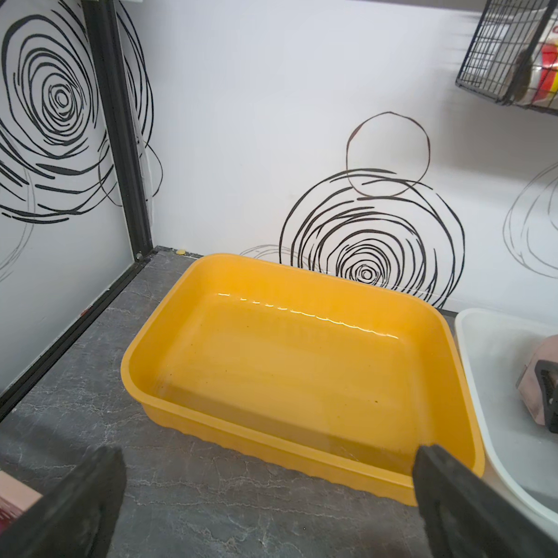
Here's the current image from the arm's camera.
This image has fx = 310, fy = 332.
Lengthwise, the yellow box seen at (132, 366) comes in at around 35 centimeters.
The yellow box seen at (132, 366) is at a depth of 32 centimeters.
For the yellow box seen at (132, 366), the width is 24 centimeters.
